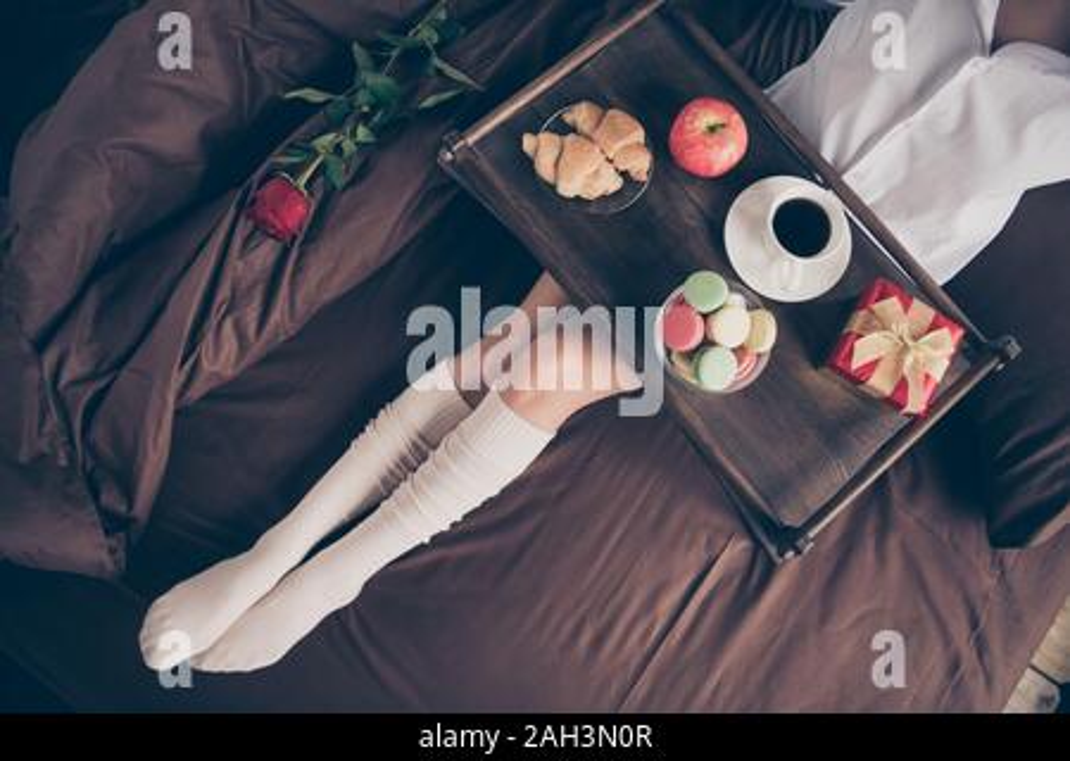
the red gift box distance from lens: 5 ft
